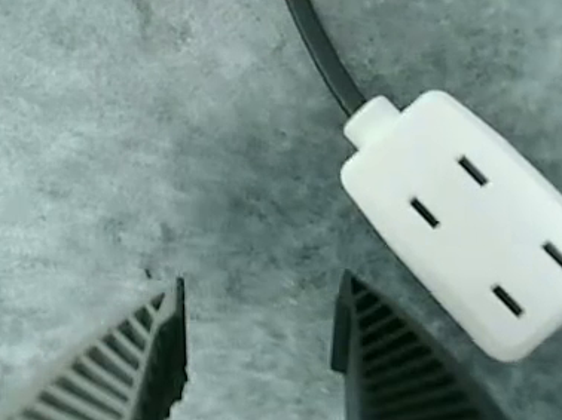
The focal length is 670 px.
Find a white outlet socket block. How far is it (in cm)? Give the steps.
Position in the image: (473, 220)
Endpoints: (411, 271), (524, 158)
Size in the image = √((524 − 411)² + (271 − 158)²) = 160 px
Real size ≈ 2.9 cm
Distance = focal length × real size / size in the image = 670 × 2.9 / 160 = 12.1 cm
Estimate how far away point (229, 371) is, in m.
0.154
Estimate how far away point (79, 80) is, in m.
0.164
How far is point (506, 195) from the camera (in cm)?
12.3
